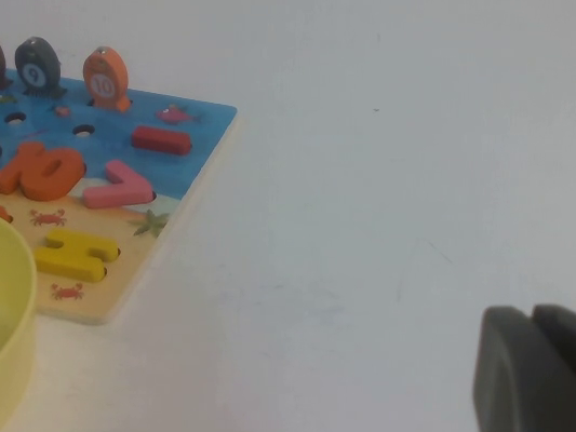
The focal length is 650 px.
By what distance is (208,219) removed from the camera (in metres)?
0.337

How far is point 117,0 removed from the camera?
21.85 inches

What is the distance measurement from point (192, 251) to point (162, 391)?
0.081 metres

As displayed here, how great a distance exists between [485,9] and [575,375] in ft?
1.710

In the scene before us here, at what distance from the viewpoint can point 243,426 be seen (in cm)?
24.5

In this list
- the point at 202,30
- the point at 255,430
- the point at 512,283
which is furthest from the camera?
the point at 202,30

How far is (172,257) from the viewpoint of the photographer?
12.38 inches

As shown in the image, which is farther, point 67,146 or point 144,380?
point 67,146

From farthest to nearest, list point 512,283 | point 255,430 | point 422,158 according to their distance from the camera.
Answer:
point 422,158 > point 512,283 > point 255,430

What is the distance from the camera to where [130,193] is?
338 mm

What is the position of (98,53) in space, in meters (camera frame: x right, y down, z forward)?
(-0.113, -0.098, 0.394)

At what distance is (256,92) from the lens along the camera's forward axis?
439 mm

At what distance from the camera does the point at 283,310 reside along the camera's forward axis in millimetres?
290

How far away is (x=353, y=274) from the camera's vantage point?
30.7 centimetres

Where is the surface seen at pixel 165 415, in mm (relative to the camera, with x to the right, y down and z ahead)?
(-47, 76, 249)

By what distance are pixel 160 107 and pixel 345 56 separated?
0.147m

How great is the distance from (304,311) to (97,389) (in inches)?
3.63

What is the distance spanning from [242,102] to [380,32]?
146mm

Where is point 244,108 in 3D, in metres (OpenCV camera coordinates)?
(-0.028, -0.070, 0.423)

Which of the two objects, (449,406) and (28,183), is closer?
(449,406)

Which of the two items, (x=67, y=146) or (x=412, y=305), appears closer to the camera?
(x=412, y=305)

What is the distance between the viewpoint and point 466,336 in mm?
280

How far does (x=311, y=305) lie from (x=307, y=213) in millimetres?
65
